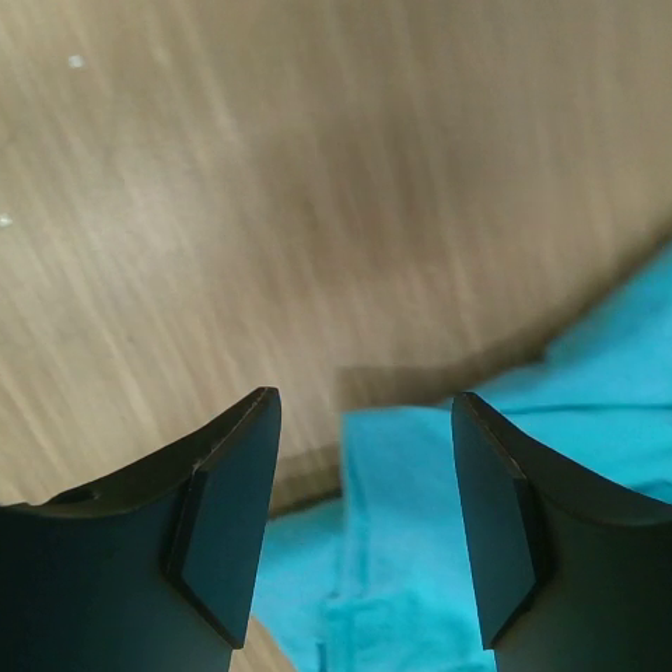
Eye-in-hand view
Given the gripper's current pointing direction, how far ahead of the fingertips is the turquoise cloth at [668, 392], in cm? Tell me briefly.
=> About 5.0cm along the axis.
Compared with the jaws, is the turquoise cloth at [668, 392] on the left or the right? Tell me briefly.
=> Confirmed: right.
